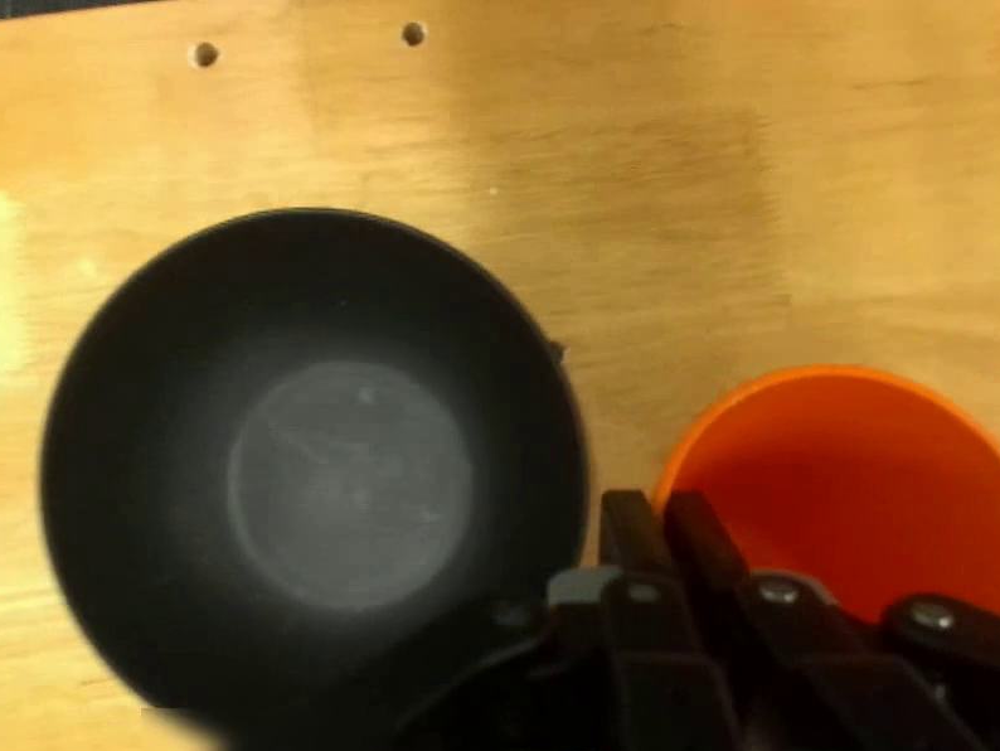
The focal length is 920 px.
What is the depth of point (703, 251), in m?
0.346
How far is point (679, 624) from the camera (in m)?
0.120
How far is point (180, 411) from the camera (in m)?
0.330
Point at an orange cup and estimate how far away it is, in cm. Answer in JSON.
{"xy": [868, 493], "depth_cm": 20.1}
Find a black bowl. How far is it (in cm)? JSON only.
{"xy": [314, 445], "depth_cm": 34.9}
